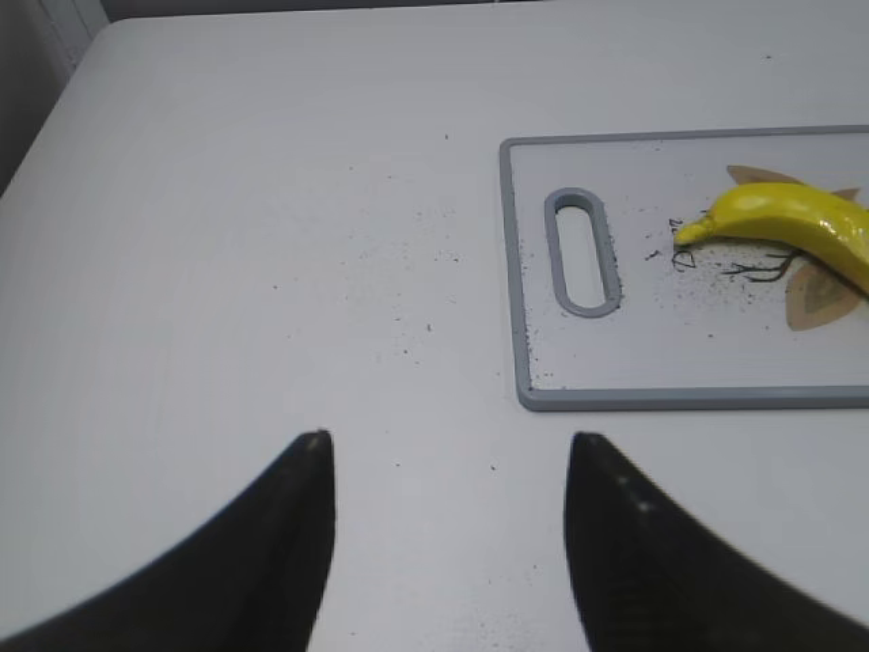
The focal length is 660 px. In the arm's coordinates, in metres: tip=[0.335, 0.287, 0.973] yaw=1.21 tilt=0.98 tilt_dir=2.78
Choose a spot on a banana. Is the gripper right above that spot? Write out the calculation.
Banana: at (819, 223)
Where the gripper would land: below the picture
Gap right in the picture ≈ 0.223 m
Gap up in the picture ≈ 0.234 m
Picture right, in the arm's axes = (cos(yaw), sin(yaw)) = (cos(1.21), sin(1.21)) = (0.353, 0.936)
Picture up, in the arm's axes = (-sin(yaw), cos(yaw)) = (-0.936, 0.353)
Move = gap right × picture right + gap up × picture up = 0.223 × (0.353, 0.936) + 0.234 × (-0.936, 0.353) = (-0.140, 0.291) m
Goal = tip + move = (0.335, 0.287) + (-0.140, 0.291) = (0.195, 0.578) m
Length of the move = √((-0.140)² + 0.291²) = 0.323 m
Lined up (within 0.02 m)? 0.323 ≥ 0.02, so no
